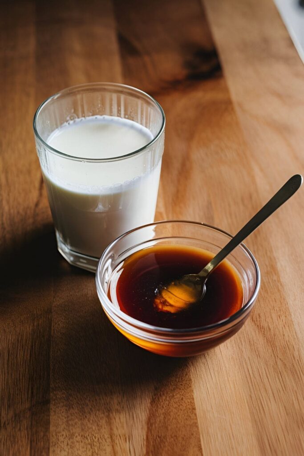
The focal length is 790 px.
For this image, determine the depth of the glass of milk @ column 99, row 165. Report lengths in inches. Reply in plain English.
The distance from the camera to the glass of milk @ column 99, row 165 is 19.5 in.
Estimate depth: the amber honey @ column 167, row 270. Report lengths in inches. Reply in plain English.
The camera depth at the amber honey @ column 167, row 270 is 19.9 in.
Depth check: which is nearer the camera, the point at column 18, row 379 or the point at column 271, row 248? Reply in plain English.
In the depth comparison of the point at column 18, row 379 and the point at column 271, row 248, the closer one is the point at column 18, row 379.
